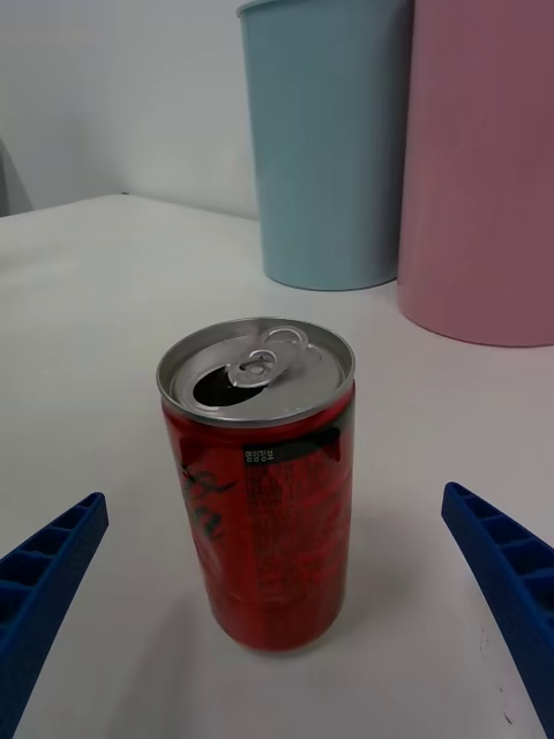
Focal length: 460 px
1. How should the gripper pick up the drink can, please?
Please grip it gently around its sides and keep it upright, as it is open and could spill or dent.
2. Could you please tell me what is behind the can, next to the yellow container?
There is no yellow container; the two containers behind the can are light blue and pink.
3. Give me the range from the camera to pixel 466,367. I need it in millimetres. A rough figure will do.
I'd say 300 millimeters.
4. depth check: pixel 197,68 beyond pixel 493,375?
Yes
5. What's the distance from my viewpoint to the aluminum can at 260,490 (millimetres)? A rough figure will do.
Maybe 110 millimeters.
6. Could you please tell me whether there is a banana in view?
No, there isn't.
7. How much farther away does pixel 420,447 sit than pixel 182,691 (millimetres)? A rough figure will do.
Estimated 92 millimeters.
